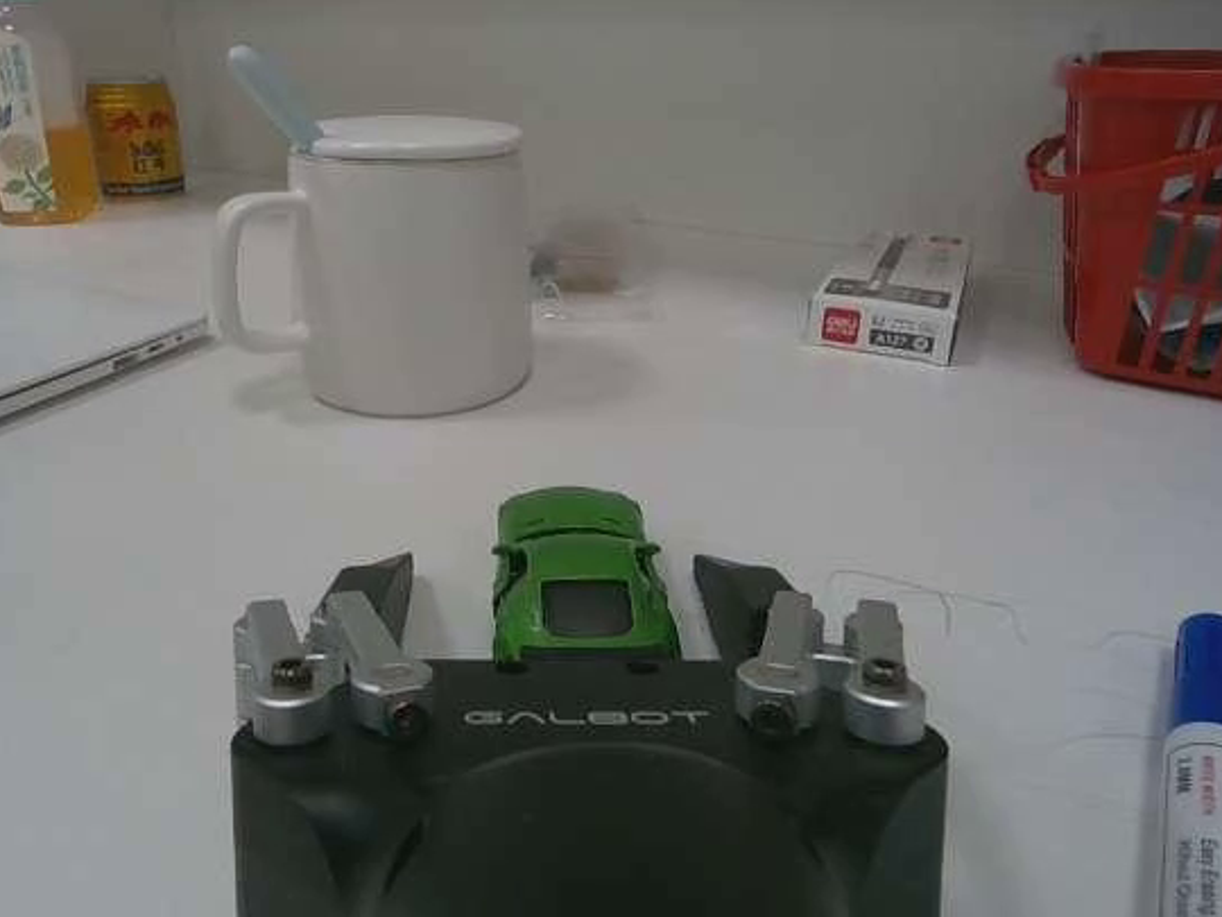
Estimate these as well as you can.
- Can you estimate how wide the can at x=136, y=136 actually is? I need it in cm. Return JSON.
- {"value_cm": 6.0}
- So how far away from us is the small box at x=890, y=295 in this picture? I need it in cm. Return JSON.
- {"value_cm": 37.3}
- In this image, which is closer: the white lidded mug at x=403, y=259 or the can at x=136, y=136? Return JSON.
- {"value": "white lidded mug"}
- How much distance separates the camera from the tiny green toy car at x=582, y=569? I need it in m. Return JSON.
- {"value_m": 0.190}
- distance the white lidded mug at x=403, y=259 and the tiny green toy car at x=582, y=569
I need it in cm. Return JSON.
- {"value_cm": 14.4}
